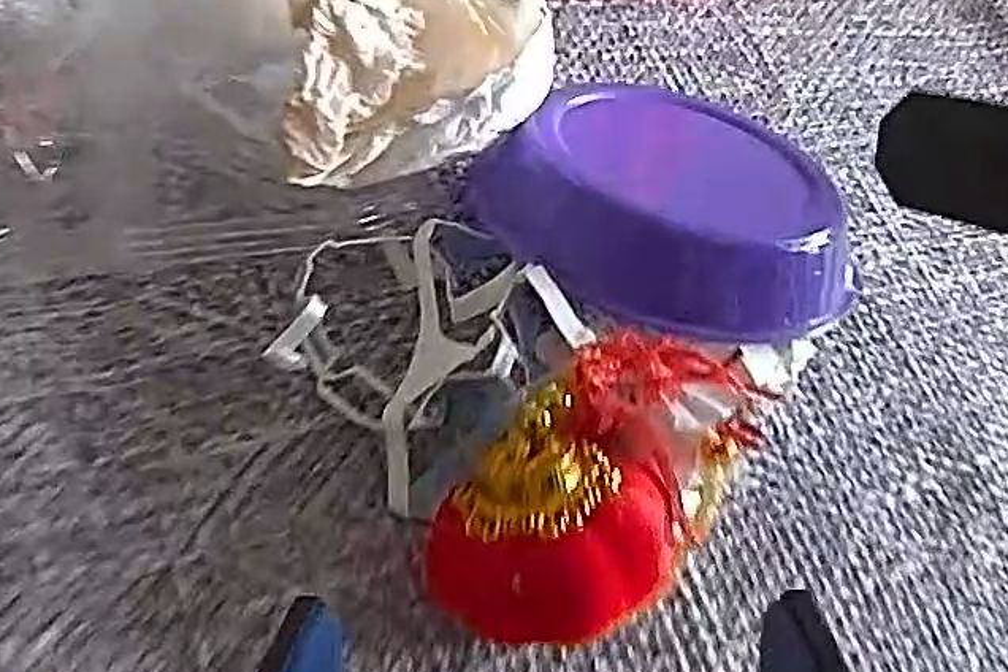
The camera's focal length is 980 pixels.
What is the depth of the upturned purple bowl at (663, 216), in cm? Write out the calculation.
Physical size ≈ 7.0 cm
Opposite edges: (468, 171), (852, 253)
Apparent size = √((852 − 468)² + (253 − 171)²) = 393 px
Depth = focal length × physical size / apparent size = 980 × 7.0 / 393 = 17.5 cm
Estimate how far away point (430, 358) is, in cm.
16.0
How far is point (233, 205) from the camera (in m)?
0.179
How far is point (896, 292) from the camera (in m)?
0.213
